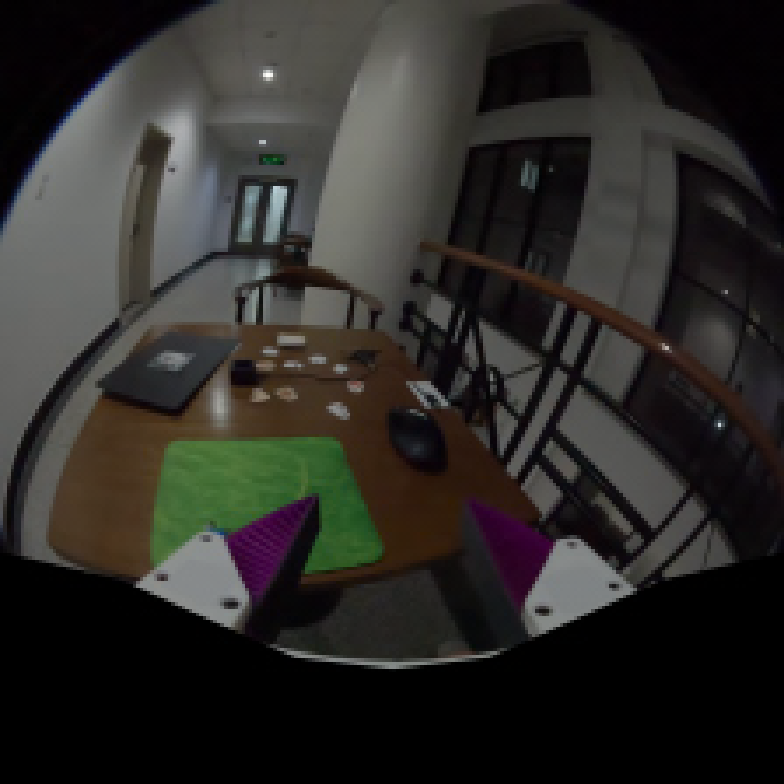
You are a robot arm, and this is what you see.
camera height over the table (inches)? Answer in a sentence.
It's 11.4 inches up.
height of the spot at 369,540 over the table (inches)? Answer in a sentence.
It's 0.0 inches up.
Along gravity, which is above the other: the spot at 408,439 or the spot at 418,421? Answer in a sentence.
It's the spot at 418,421.
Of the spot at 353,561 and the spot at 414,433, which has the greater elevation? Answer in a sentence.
It's the spot at 414,433.
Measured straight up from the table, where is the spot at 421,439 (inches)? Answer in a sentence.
It's 1.6 inches up.
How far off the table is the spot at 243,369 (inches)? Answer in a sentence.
Its height is 1.1 inches.
